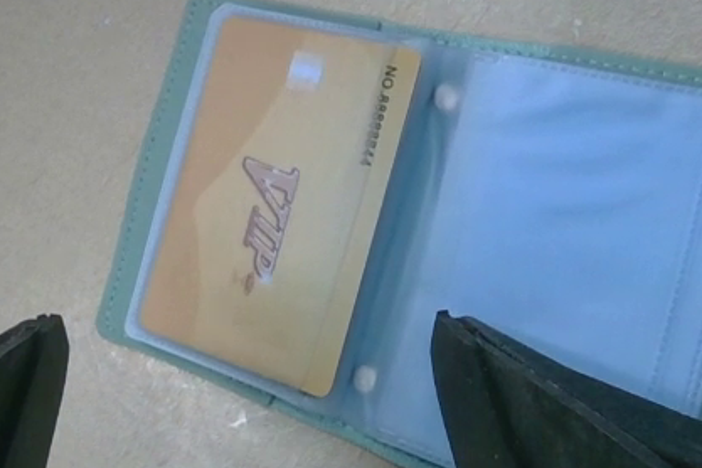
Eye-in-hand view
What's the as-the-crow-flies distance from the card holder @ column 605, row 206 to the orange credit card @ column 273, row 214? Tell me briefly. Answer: Approximately 7.5 centimeters.
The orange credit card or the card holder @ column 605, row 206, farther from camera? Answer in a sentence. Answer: My answer is the orange credit card.
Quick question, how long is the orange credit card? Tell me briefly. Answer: Looks like 8.5 centimeters.
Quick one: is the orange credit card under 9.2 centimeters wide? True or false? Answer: True
